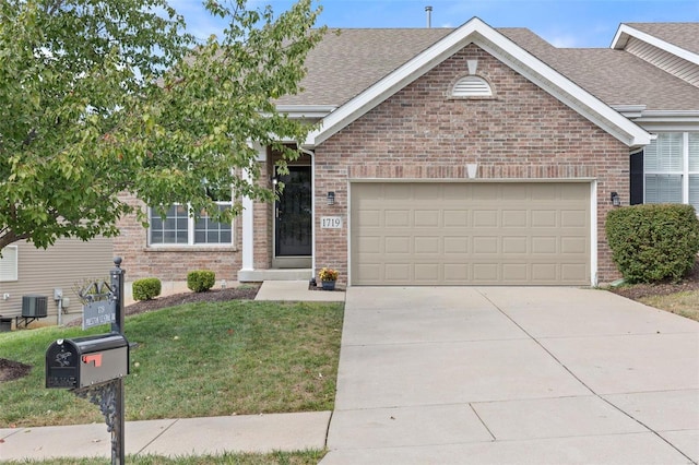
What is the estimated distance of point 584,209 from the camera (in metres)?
12.2

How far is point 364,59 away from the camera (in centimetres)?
1576

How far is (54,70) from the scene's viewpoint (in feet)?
23.1

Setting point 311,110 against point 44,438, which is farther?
point 311,110

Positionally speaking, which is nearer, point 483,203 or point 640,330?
point 640,330

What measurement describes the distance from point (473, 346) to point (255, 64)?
4.75m

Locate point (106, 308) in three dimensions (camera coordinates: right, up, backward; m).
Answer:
(-1.54, -0.48, -3.68)

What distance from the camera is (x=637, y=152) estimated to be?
12867 mm

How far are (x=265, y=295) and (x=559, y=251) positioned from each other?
243 inches

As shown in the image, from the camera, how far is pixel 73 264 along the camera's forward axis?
23.3m

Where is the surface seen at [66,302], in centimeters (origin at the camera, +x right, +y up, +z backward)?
(-1106, -275, -2272)

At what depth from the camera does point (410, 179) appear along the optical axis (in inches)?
477

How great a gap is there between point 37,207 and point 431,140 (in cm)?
806

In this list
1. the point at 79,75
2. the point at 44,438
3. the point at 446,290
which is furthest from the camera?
the point at 446,290

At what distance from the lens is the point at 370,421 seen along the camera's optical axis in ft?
16.5

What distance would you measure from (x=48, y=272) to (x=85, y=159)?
757 inches

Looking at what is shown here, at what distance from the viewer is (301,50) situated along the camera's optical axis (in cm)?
812

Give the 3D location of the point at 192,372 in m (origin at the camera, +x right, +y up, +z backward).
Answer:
(-1.79, -1.60, -6.65)

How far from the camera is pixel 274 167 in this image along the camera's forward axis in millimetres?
13578

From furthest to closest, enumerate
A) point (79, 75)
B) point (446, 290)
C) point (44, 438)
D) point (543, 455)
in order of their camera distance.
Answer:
1. point (446, 290)
2. point (79, 75)
3. point (44, 438)
4. point (543, 455)

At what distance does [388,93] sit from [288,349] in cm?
653

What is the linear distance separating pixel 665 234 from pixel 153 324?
364 inches

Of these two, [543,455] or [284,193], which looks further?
[284,193]
